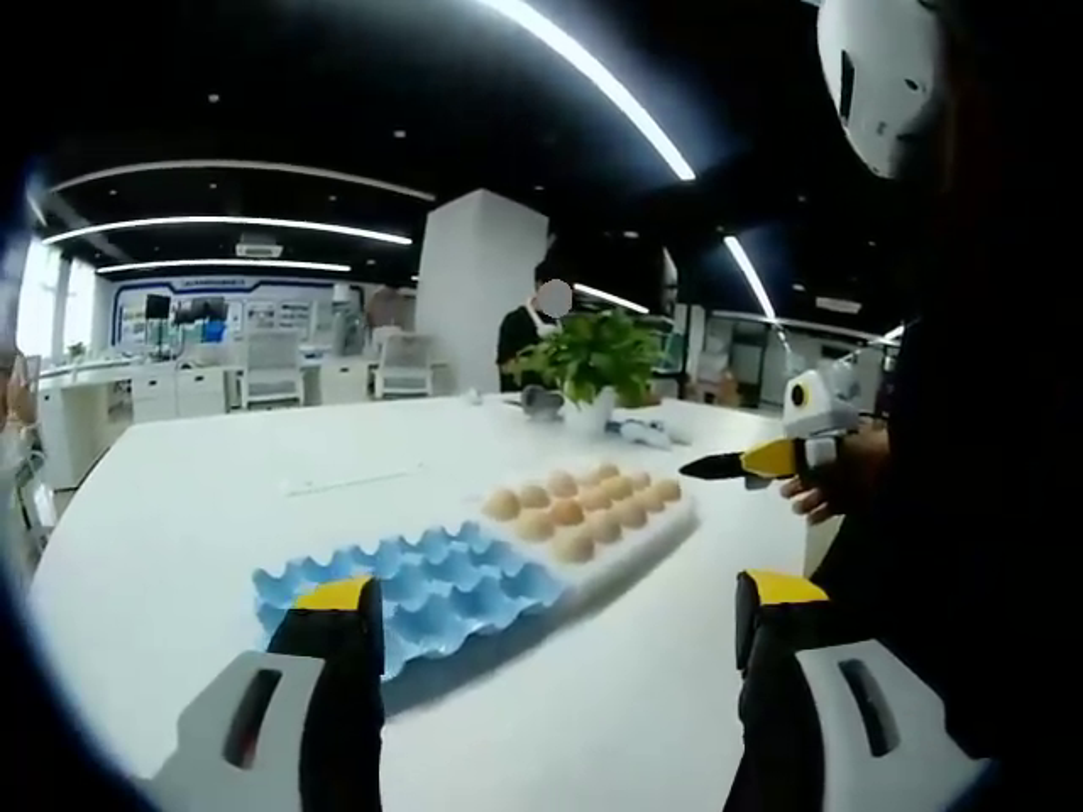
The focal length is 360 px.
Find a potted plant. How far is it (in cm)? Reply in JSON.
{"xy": [599, 359], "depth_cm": 86.7}
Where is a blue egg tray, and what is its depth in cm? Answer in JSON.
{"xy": [430, 601], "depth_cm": 22.8}
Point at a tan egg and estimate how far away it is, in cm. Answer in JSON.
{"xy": [501, 506], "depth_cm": 38.1}
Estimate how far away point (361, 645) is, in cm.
6.5
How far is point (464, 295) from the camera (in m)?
3.31
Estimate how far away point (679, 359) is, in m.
2.15
